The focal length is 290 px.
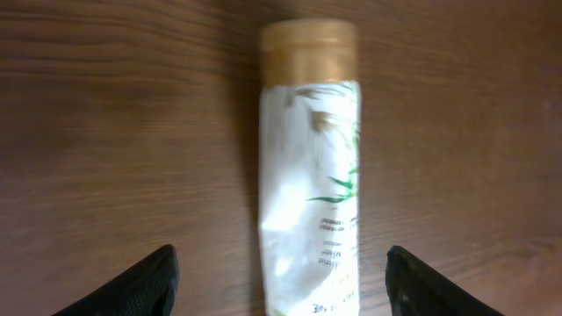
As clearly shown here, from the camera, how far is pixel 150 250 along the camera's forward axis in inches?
5.90

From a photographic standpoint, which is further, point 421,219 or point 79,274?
point 421,219

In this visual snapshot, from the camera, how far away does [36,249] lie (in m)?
0.130

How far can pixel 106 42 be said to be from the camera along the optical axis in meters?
0.136

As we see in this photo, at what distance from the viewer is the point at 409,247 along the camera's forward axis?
230 mm

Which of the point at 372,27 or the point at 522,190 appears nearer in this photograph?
the point at 372,27

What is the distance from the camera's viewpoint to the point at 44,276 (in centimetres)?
13.2

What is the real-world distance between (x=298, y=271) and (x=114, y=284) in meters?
0.105

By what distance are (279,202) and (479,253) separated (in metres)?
0.236

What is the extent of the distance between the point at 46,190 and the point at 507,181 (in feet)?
1.207

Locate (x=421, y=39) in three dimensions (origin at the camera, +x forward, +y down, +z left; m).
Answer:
(0.222, -0.092, -0.112)

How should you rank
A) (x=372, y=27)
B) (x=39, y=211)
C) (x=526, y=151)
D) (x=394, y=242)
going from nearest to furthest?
1. (x=39, y=211)
2. (x=372, y=27)
3. (x=394, y=242)
4. (x=526, y=151)

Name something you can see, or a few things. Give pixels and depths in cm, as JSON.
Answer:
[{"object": "tan cap", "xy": [309, 54], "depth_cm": 13.7}]

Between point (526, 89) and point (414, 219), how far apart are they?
193 millimetres

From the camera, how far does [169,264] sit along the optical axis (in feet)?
0.295

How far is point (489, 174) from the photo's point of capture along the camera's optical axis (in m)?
0.269

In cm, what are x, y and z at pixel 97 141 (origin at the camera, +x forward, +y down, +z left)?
(13.7, -0.8, 8.8)

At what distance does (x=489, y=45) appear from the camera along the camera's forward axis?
10.16 inches
